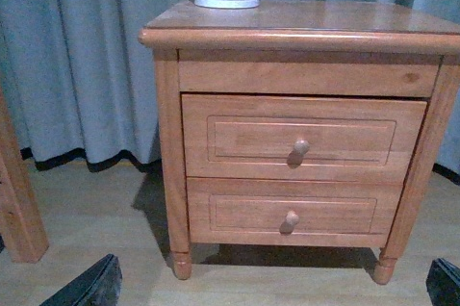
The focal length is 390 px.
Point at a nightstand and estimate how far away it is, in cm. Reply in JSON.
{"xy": [306, 109], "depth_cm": 57.1}
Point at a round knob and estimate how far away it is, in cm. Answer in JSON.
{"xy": [301, 146], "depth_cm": 59.5}
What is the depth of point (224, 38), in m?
0.50
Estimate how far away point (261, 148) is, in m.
0.60
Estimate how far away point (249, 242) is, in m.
0.71
